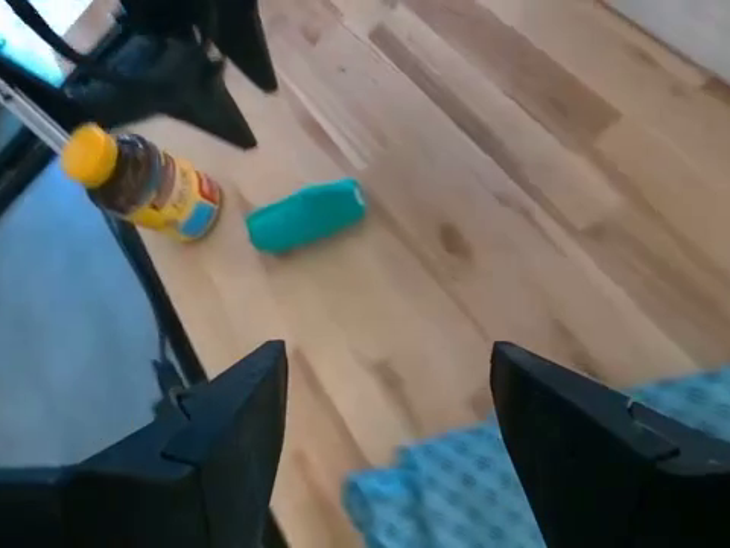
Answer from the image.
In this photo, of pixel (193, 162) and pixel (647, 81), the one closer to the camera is pixel (647, 81).
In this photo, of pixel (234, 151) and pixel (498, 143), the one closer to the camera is pixel (498, 143).
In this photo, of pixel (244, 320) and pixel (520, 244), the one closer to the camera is pixel (520, 244).
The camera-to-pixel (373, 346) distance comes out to 40 cm.
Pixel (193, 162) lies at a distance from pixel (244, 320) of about 20 cm.
